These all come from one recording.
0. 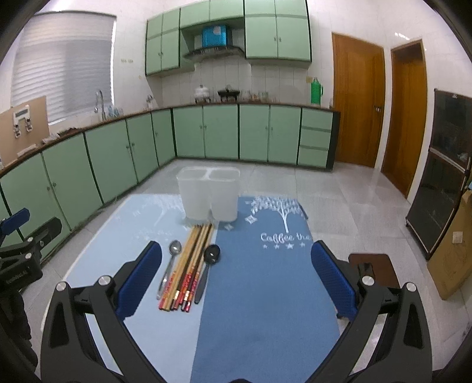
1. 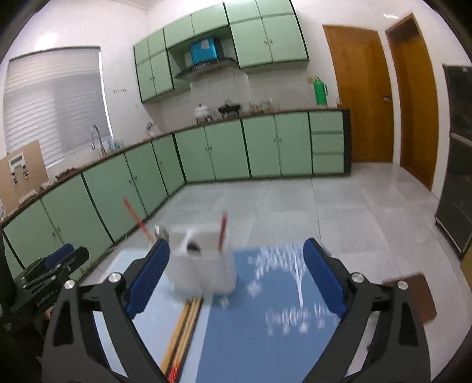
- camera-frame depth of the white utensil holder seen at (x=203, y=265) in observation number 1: 0.28 metres
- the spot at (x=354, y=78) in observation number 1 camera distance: 1.65 metres
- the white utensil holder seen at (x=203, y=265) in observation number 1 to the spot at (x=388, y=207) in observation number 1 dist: 1.61 metres
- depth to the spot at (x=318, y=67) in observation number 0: 1.87 metres
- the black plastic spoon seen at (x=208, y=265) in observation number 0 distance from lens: 0.34 metres
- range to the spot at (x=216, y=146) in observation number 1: 2.11 metres
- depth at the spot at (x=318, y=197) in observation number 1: 1.57 metres
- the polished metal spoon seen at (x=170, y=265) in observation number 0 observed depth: 0.34 metres
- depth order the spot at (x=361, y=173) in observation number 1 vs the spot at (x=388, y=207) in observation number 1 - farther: the spot at (x=361, y=173) in observation number 1
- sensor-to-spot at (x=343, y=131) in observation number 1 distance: 1.59 metres
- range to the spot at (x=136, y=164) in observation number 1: 1.60 metres
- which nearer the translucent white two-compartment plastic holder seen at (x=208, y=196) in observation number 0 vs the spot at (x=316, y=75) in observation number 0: the translucent white two-compartment plastic holder seen at (x=208, y=196) in observation number 0
